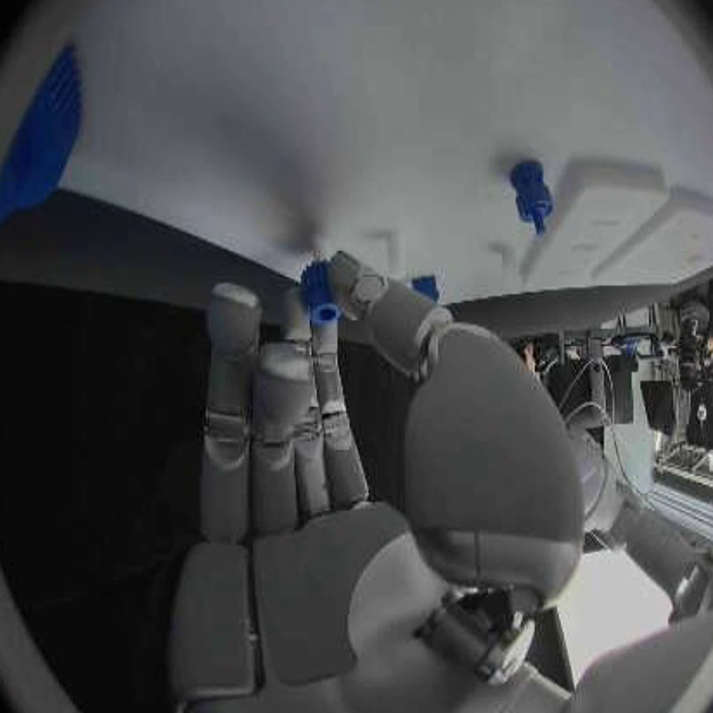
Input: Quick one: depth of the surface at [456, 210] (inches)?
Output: 4
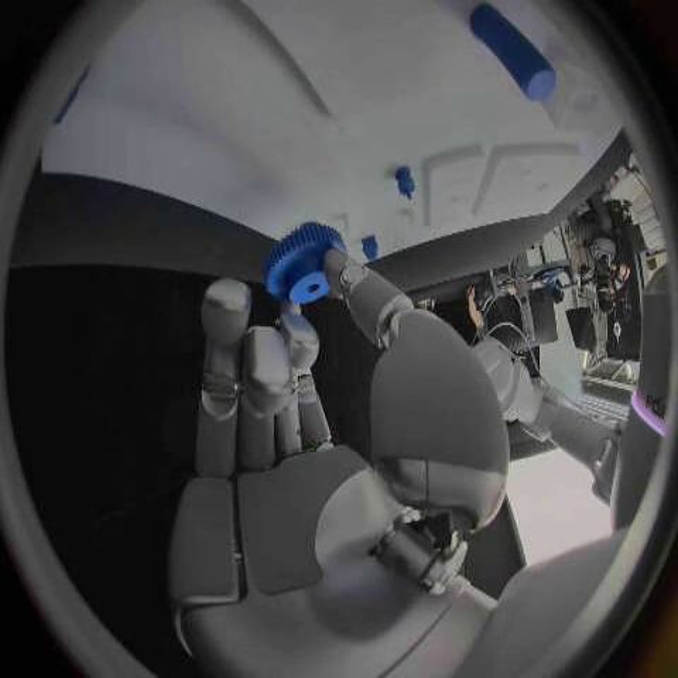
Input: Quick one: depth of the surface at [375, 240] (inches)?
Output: 9
